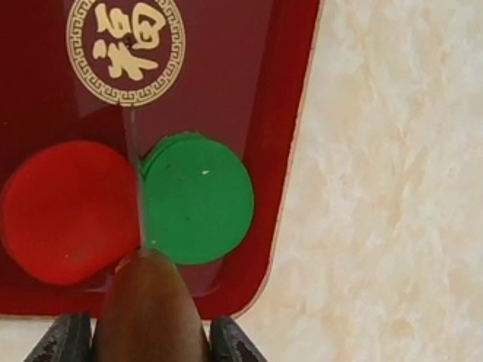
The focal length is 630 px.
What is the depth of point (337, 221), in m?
0.352
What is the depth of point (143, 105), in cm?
28.2
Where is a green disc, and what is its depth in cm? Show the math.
Location: (197, 200)
Edges: (196, 133), (196, 263)
Size in pixels = 263 - 133 = 130 px
Physical size ≈ 6.1 cm
Distance from the camera = focal length * physical size / size in pixels = 630 * 6.1 / 130 = 29.6 cm
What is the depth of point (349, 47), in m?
0.330
